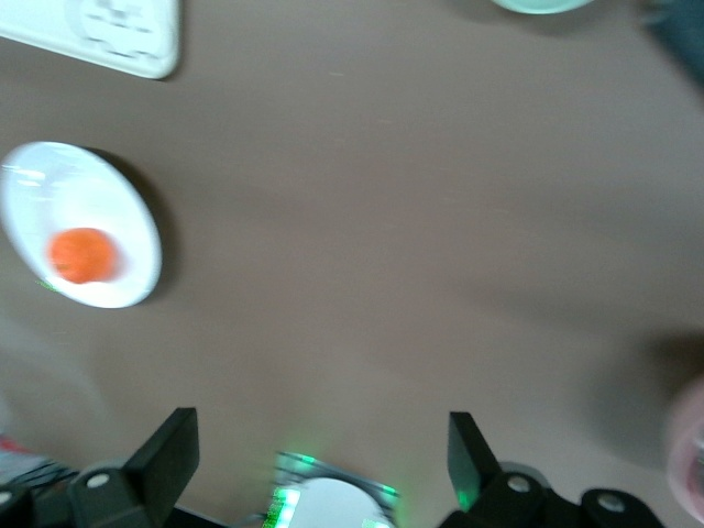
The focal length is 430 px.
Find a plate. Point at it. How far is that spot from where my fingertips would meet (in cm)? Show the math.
Where the fingertips would meet: at (326, 420), depth ≈ 16.4 cm
Plate: at (57, 186), depth ≈ 54.6 cm
Forward = object depth − fingertip depth = 54.6 − 16.4 = 38.2 cm
Right of the fingertips ≈ -37.4 cm
Down from the fingertips ≈ -16.3 cm
Distance = √(forward² + right² + down²) = √(38.2² + (-37.4)² + (-16.3)²) = 55.9 cm
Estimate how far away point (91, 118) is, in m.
0.507
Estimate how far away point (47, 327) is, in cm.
68.8
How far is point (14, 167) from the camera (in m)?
0.523
